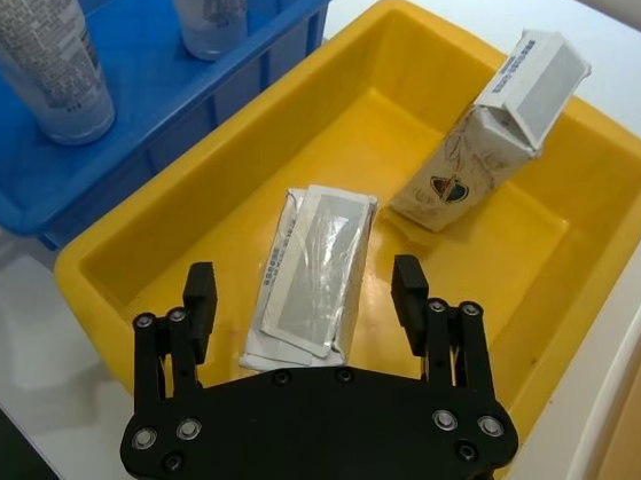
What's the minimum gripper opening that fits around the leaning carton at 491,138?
approximately 0.032 m

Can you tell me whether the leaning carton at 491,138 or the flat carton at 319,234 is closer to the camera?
the flat carton

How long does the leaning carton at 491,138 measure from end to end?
approximately 0.113 m

